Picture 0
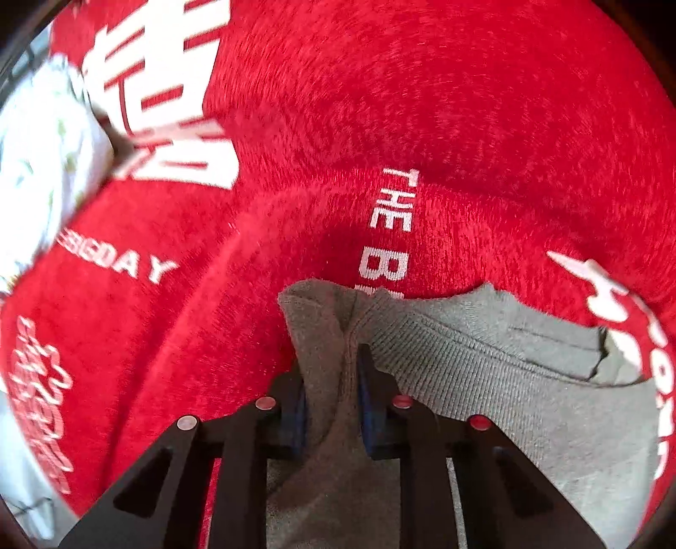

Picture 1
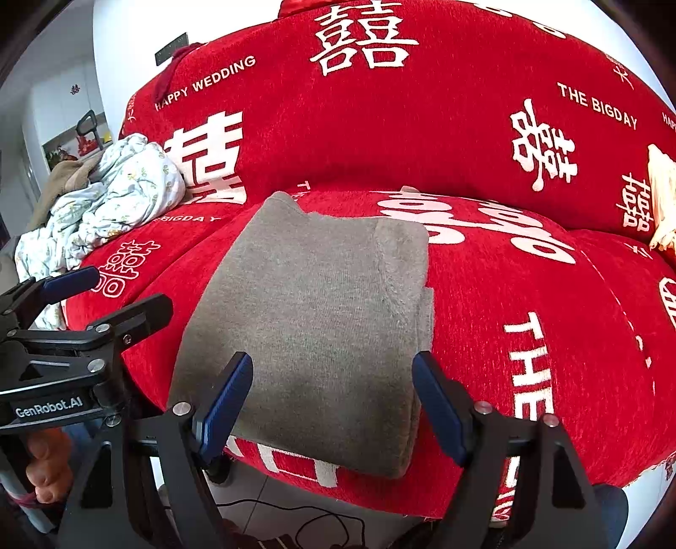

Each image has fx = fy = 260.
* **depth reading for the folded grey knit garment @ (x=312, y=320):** 192 mm
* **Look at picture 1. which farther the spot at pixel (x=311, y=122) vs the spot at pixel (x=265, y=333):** The spot at pixel (x=311, y=122)
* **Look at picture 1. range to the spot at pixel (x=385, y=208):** 444 mm
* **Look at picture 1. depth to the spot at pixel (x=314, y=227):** 292 mm
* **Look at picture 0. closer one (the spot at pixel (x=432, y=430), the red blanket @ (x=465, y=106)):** The spot at pixel (x=432, y=430)
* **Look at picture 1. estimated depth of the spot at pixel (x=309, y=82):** 474 mm
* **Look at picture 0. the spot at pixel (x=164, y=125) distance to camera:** 218 mm
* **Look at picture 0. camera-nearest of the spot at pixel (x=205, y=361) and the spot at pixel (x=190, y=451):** The spot at pixel (x=190, y=451)
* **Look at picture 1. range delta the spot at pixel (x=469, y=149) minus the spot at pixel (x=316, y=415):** 260 mm
